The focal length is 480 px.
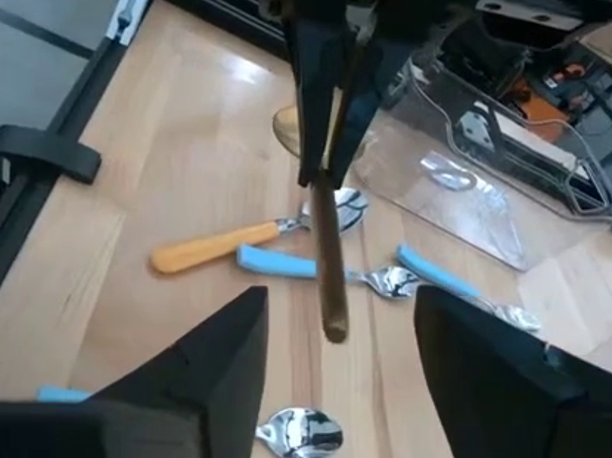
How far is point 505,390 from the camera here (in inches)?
2.76

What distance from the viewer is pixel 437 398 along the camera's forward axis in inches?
3.71

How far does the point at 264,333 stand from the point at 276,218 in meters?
0.268

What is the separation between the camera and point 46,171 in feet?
0.929

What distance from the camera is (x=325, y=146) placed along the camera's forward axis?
0.173 meters

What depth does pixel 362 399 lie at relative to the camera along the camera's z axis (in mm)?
302

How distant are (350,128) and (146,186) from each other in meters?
0.190

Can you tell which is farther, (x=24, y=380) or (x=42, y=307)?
(x=42, y=307)

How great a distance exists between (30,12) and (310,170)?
1.861 meters

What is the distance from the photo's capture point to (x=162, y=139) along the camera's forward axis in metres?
0.352

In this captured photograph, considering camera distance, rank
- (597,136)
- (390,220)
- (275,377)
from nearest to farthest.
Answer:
(275,377) → (390,220) → (597,136)

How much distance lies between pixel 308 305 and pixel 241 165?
127 mm

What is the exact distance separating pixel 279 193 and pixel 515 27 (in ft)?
0.738

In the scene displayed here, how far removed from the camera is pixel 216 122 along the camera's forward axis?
0.396m

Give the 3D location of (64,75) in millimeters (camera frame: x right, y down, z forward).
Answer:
(-779, -494, 1502)

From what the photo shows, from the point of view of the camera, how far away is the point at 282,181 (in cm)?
39.3

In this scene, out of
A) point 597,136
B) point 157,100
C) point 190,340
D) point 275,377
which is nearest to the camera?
point 190,340

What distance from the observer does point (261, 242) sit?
1.107 ft

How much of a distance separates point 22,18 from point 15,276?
1720 millimetres

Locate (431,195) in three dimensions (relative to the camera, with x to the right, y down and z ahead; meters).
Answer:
(0.122, -0.033, 0.467)

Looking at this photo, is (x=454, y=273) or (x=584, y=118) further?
(x=584, y=118)

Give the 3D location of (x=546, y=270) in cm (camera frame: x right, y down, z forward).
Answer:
(26.8, 4.6, 53.5)

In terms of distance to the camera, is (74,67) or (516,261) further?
(74,67)
